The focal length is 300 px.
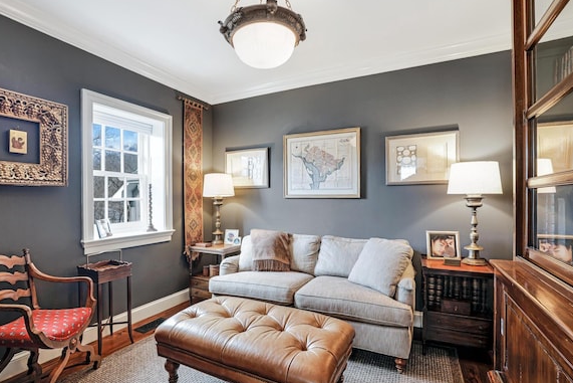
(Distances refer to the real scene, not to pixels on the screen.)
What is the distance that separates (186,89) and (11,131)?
1.87 m

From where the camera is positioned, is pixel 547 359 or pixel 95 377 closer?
pixel 547 359

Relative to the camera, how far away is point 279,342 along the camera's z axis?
61.6 inches

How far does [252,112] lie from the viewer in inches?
148

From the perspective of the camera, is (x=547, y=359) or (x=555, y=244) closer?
(x=547, y=359)

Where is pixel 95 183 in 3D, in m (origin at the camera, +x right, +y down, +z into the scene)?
(-1.85, -0.07, 2.84)

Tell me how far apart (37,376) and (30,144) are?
1.58m

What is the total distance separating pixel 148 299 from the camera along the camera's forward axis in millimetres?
3077

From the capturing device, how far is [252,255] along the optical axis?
300cm

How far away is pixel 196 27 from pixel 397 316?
271cm

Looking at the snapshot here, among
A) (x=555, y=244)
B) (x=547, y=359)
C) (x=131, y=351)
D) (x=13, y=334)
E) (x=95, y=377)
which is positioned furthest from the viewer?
(x=131, y=351)

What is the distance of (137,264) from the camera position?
118 inches

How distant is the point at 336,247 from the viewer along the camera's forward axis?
2920 mm

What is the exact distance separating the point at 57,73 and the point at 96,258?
5.18 feet

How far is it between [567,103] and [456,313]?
1.73m

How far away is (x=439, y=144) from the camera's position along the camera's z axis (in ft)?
9.20

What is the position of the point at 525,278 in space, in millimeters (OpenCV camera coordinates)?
(1016, 373, 1261)

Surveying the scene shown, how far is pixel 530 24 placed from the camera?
1551 millimetres

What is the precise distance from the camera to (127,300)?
260 centimetres

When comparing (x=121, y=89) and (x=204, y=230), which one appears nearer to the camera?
(x=121, y=89)

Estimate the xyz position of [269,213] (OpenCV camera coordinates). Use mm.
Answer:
(-214, 275, 3618)

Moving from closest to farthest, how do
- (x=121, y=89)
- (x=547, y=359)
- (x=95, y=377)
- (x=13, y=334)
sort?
1. (x=547, y=359)
2. (x=13, y=334)
3. (x=95, y=377)
4. (x=121, y=89)

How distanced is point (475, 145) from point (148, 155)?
3330mm
